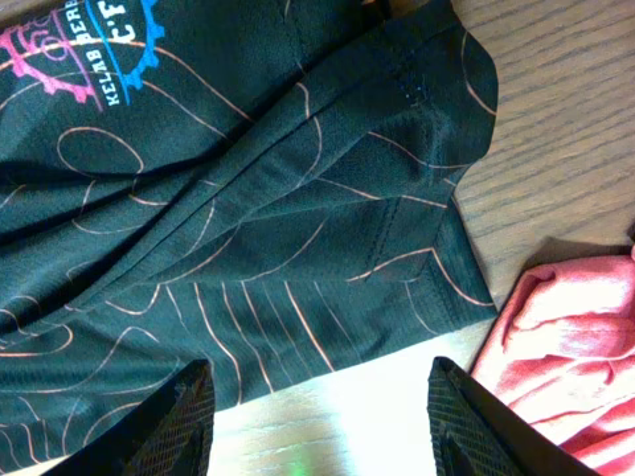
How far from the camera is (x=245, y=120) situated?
0.13m

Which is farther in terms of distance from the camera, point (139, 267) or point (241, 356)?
point (241, 356)

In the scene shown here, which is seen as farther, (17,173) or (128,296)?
(128,296)

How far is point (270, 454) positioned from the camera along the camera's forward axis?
23.6 cm

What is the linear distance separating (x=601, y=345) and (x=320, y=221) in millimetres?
131

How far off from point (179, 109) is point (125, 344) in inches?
4.18

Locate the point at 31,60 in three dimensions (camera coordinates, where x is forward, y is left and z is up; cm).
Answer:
(11.7, 7.9, 4.9)

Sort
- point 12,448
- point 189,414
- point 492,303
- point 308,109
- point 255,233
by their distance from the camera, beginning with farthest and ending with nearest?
1. point 12,448
2. point 492,303
3. point 255,233
4. point 308,109
5. point 189,414

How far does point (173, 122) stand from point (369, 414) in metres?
0.17

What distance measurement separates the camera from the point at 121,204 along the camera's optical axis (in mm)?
142

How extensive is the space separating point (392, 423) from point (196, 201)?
0.530 feet

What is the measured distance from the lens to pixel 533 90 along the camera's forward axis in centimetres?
13.3

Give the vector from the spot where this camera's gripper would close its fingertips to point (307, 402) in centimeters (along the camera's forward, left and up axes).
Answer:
(11.8, 0.5, -4.7)

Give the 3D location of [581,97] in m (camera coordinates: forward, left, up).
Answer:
(0.136, -0.084, 0.045)

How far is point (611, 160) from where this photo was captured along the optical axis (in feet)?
0.49

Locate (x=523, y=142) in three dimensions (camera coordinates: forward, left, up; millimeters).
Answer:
(143, -69, 32)

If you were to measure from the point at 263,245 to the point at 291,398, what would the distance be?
0.09 meters

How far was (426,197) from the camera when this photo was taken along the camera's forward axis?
15.0 cm

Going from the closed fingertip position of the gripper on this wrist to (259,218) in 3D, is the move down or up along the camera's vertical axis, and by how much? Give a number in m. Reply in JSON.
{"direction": "up", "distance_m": 0.041}

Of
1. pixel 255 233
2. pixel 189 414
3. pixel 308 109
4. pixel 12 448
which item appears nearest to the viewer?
pixel 189 414

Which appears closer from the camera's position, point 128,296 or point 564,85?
point 564,85

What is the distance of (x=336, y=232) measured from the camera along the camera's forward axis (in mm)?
156

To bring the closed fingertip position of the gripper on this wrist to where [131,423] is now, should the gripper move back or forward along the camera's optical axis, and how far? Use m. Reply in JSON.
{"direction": "back", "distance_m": 0.030}

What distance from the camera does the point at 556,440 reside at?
23.4 cm

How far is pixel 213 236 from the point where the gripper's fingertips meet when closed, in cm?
7.6

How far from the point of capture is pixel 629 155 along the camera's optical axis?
149 mm

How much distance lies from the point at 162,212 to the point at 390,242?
0.08m
